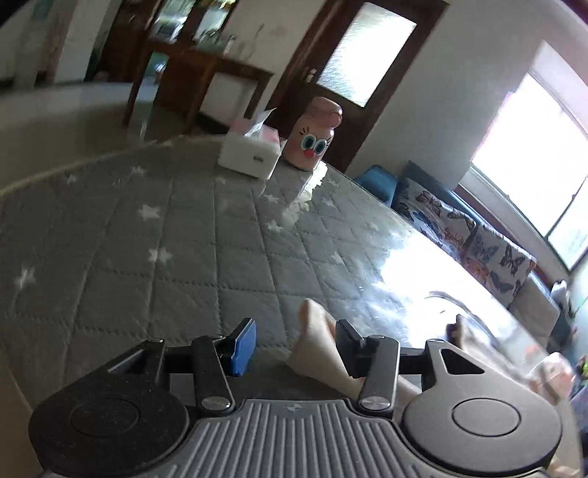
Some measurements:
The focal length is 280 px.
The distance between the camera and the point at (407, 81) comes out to 158.0 cm.
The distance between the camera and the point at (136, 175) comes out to 27.7 cm.
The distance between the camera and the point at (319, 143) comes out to 50.2 cm.
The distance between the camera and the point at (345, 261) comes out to 35.1 cm.
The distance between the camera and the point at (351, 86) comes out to 200.2 cm.
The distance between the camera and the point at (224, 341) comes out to 10.6 cm.
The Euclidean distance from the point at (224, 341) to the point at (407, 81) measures 216.8 cm.
